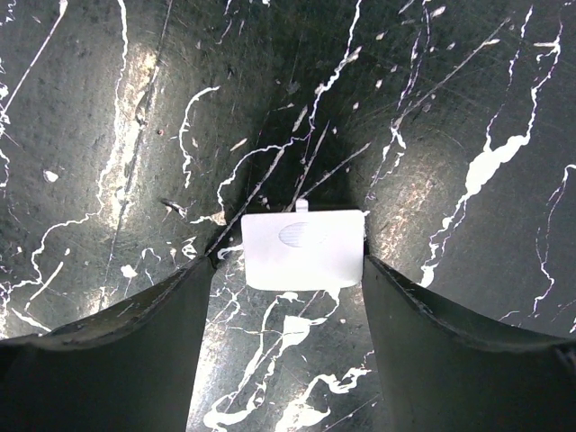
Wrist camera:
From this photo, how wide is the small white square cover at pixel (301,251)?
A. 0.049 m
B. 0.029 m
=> A. 0.049 m
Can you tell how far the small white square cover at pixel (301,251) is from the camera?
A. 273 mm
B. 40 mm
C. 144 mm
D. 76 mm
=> C. 144 mm
